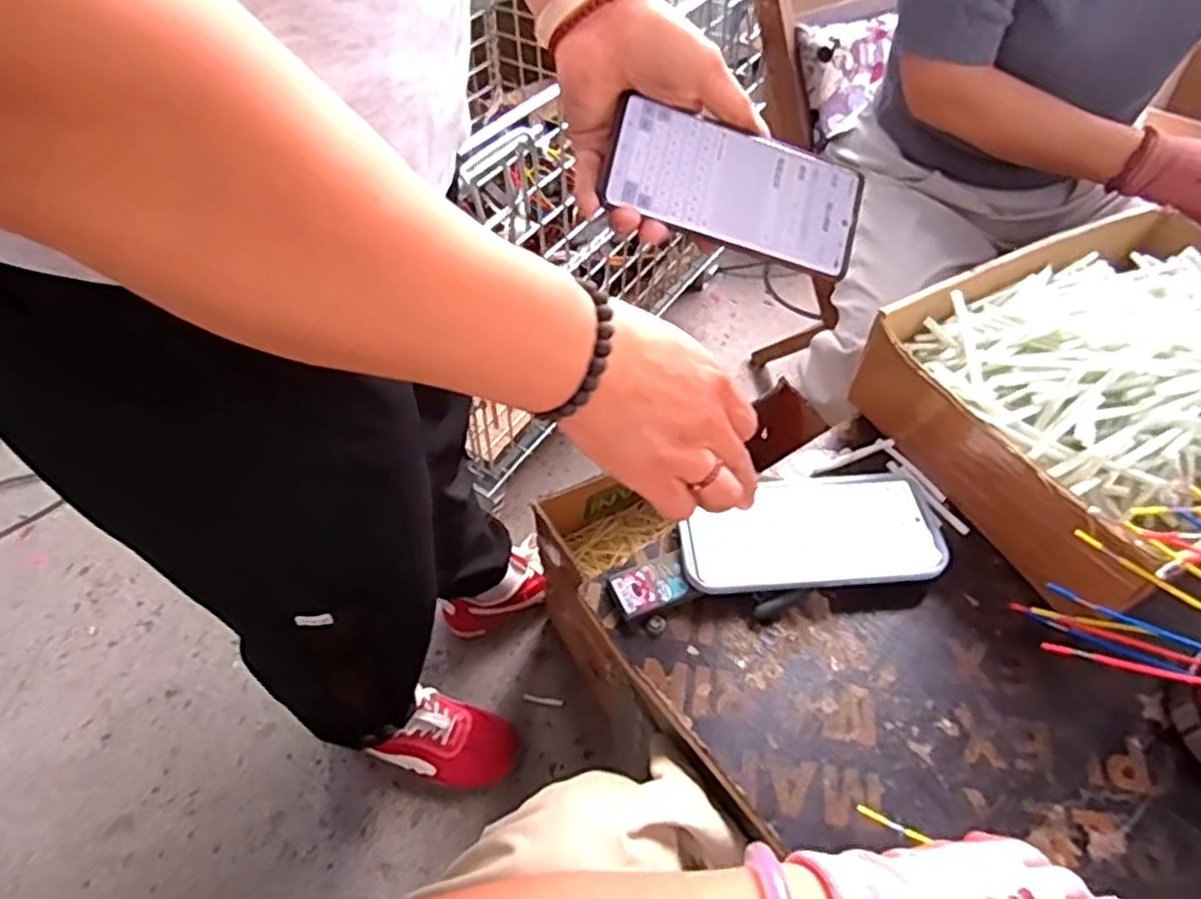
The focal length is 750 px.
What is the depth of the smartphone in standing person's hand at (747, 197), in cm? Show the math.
Endpoints: (611, 147), (856, 226)
True span ≈ 16.0 cm
Apparent span = √((856 − 611)² + (226 − 147)²) = 257 px
Depth = focal length × true span ÷ apparent span = 750 × 16.0 ÷ 257 = 46.7 cm
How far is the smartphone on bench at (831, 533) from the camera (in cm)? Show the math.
Endpoints: (679, 541), (941, 524)
True span ≈ 17.7 cm
Apparent span = √((941 − 679)² + (541 − 524)²) = 263 px
Depth = focal length × true span ÷ apparent span = 750 × 17.7 ÷ 263 = 50.5 cm
